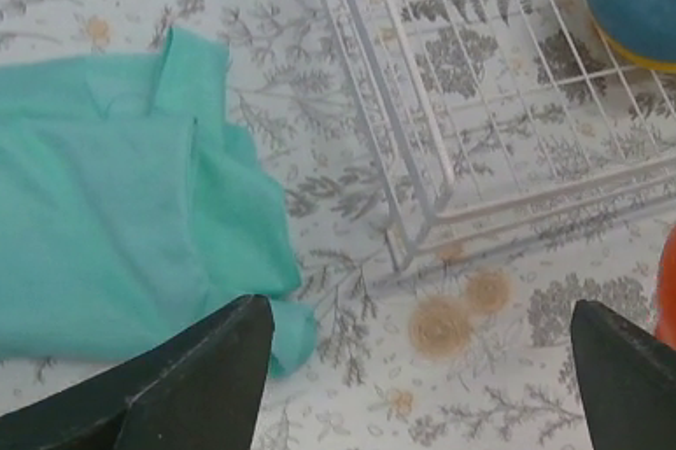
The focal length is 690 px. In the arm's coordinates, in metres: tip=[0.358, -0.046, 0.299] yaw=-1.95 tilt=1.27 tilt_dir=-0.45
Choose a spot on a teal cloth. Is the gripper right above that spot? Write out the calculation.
Teal cloth: pixel (79, 205)
Where the gripper would land: (325, 433)
Offset right in the image ≈ -0.150 m
Offset up in the image ≈ 0.121 m
Image right, in the arm's axes = (cos(yaw), sin(yaw)) = (cos(-1.95), sin(-1.95)) = (-0.370, -0.929)
Image up, in the arm's axes = (-sin(yaw), cos(yaw)) = (0.929, -0.370)
Move = offset right × image right + offset up × image up = -0.150 × (-0.370, -0.929) + 0.121 × (0.929, -0.370) = (0.168, 0.095) m
Goal = tip + move = (0.358, -0.046) + (0.168, 0.095) = (0.526, 0.049) m
Length of the move = √(0.168² + 0.095²) = 0.193 m
Lined up (within 0.02 m)? 0.193 ≥ 0.02, so no
